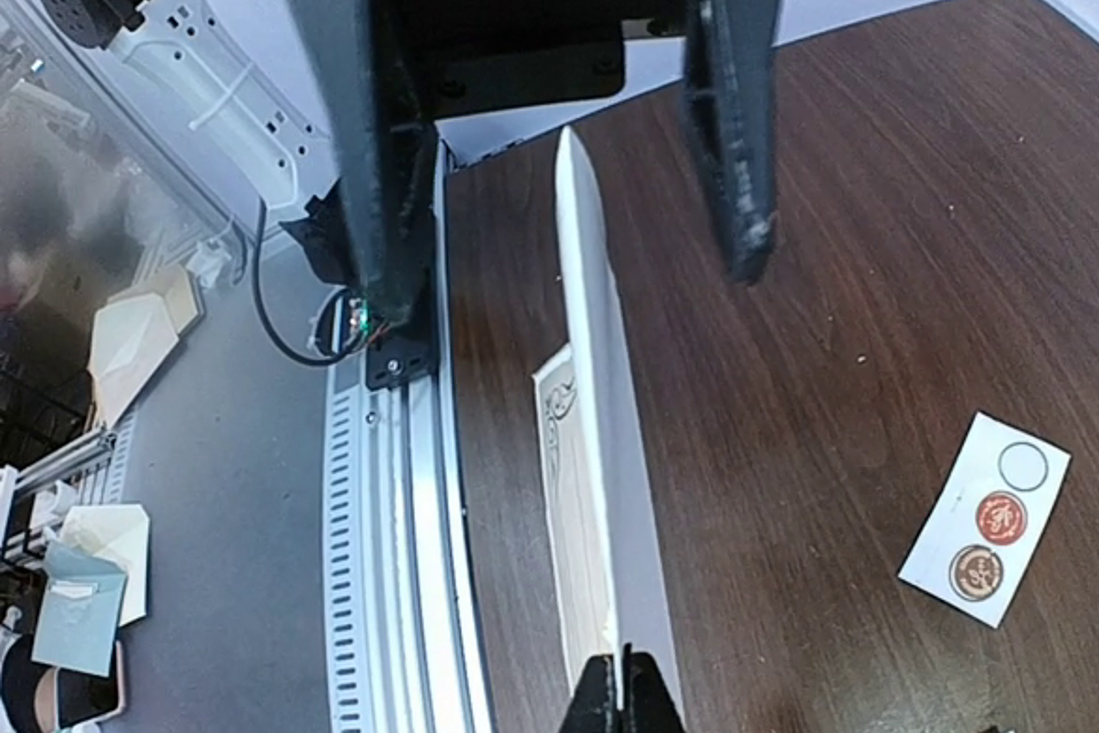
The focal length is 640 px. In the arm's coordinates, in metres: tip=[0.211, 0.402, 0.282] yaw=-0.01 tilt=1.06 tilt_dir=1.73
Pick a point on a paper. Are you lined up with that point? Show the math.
Paper: at (972, 552)
Going straight down, the gripper lands at: (762, 714)
Gap right in the image ≈ 0.129 m
Gap up in the image ≈ 0.070 m
Image right, in the arm's axes = (cos(yaw), sin(yaw)) = (cos(-0.01), sin(-0.01)) = (1.000, -0.010)
Image up, in the arm's axes = (-sin(yaw), cos(yaw)) = (0.010, 1.000)
Move = gap right · image right + gap up · image up = 0.129 · (1.000, -0.010) + 0.070 · (0.010, 1.000) = (0.130, 0.069) m
Goal = tip + move = (0.211, 0.402) + (0.130, 0.069) = (0.341, 0.471) m
Distance to move = √(0.130² + 0.069²) = 0.147 m
Lined up (within 0.02 m)? 0.147 ≥ 0.02, so no
